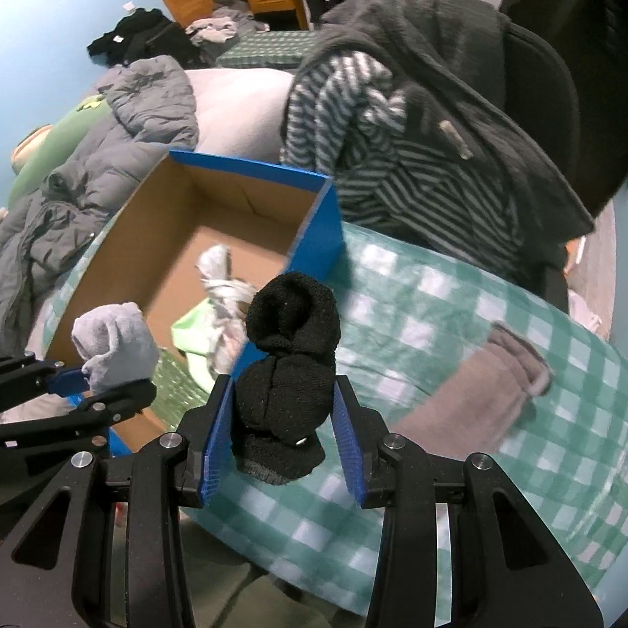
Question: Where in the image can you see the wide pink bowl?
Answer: no wide pink bowl in this image

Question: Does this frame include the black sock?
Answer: yes

